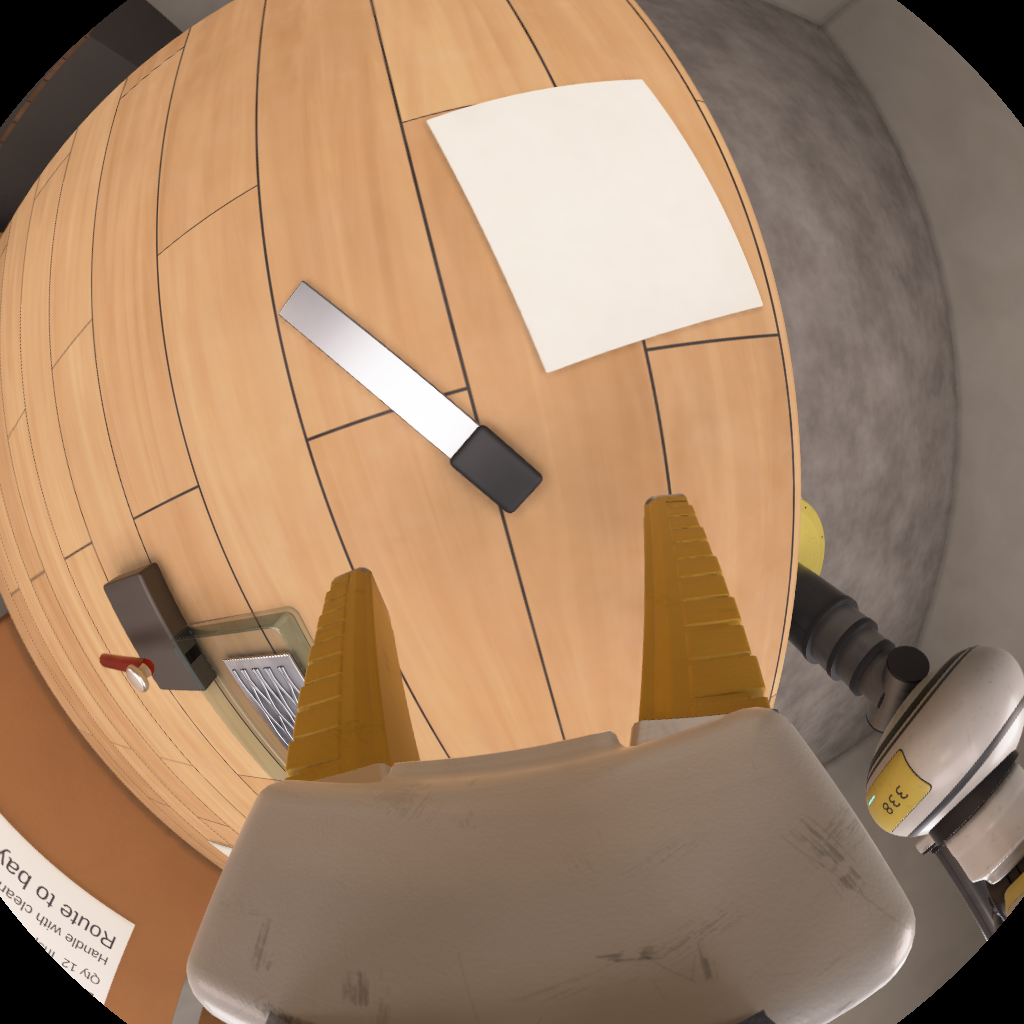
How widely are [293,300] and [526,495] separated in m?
0.213

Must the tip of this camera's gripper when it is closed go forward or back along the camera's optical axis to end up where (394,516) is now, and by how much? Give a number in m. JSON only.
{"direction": "forward", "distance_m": 0.093}

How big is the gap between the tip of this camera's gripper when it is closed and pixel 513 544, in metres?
0.102

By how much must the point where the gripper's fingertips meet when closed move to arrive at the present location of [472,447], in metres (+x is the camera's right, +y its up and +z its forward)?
(-0.024, 0.062, 0.072)

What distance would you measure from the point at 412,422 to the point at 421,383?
0.026 m

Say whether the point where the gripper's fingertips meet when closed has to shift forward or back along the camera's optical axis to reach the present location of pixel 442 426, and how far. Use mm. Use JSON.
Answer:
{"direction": "forward", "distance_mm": 73}

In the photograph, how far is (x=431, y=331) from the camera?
0.735 ft

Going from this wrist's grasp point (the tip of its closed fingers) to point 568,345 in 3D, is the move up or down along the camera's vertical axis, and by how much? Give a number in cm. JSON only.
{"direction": "up", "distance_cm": 12.7}

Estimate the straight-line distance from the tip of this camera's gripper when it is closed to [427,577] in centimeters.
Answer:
12.7

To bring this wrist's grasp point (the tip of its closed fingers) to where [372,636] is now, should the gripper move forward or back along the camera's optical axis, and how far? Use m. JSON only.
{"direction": "back", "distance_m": 0.059}

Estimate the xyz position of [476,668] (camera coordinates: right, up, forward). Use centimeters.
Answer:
(-2.9, -13.0, 30.2)

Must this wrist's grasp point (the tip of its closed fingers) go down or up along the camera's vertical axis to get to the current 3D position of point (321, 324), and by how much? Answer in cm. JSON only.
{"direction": "up", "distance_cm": 14.7}

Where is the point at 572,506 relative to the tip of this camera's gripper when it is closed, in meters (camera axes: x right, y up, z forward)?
(0.042, 0.026, 0.095)

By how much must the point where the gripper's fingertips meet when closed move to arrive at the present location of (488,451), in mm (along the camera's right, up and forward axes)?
(-14, 60, 73)

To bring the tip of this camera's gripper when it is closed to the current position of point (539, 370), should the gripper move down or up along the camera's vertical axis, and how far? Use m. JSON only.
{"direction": "up", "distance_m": 0.112}

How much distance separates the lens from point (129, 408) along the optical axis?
22.1 cm

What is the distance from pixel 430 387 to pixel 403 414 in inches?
0.97

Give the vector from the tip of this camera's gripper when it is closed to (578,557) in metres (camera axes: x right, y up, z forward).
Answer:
(0.048, -0.011, 0.107)

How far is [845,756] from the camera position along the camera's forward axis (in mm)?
1644

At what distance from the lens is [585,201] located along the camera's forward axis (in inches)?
7.69
